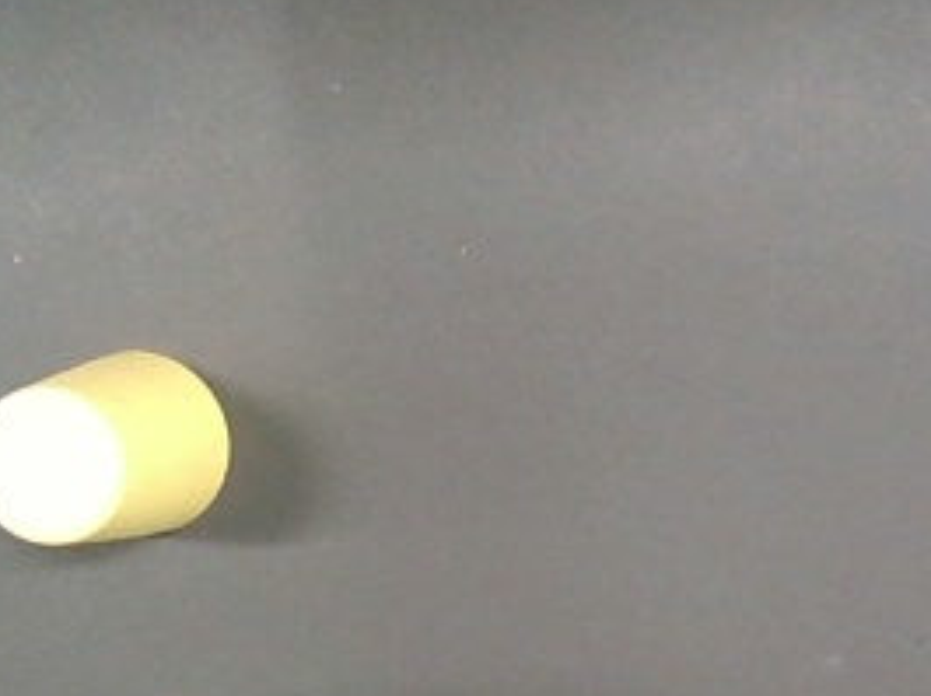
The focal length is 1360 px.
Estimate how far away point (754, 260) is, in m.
0.544
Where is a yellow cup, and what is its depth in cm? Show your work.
Position in the image: (106, 452)
Edges: (75, 368), (123, 537)
Size in the image = sqrt((123 - 75)^2 + (537 - 368)^2) = 176 px
Actual size: about 6.4 cm
Distance = focal length * actual size / size in the image = 1360 * 6.4 / 176 = 49.5 cm
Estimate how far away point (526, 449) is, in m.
0.558
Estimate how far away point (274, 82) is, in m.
0.537
